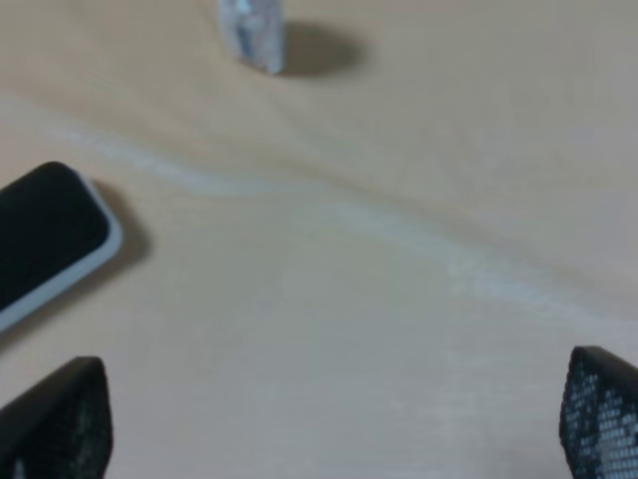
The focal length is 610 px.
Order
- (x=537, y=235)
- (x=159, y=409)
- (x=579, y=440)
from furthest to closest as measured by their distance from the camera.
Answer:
(x=537, y=235), (x=159, y=409), (x=579, y=440)

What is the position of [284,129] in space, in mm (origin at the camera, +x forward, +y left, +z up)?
(378, 23, 69)

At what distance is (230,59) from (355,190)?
11.9 centimetres

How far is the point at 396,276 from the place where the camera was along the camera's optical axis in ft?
1.155

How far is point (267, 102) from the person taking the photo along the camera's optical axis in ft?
1.258

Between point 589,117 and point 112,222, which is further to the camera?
point 589,117

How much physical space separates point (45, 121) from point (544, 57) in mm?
318

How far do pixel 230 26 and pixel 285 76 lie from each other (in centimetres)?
4.9

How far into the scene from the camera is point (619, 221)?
0.366m

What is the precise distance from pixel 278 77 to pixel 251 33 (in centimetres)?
4.0

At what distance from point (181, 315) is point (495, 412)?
0.181m

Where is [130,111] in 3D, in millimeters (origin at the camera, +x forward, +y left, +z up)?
(379, 118, 80)

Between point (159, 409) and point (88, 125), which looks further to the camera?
point (88, 125)

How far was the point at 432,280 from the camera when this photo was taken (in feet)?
1.155

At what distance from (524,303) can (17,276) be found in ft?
0.906

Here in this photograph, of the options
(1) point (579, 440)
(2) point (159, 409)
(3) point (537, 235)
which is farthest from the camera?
(3) point (537, 235)

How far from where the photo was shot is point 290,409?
32.9 cm

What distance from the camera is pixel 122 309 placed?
0.342 m

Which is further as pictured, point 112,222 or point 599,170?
point 599,170

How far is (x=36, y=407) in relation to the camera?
98mm

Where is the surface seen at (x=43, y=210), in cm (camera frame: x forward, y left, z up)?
(32.8, 14.9, 1.6)

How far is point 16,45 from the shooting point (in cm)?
39.1

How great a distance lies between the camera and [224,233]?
1.171 feet
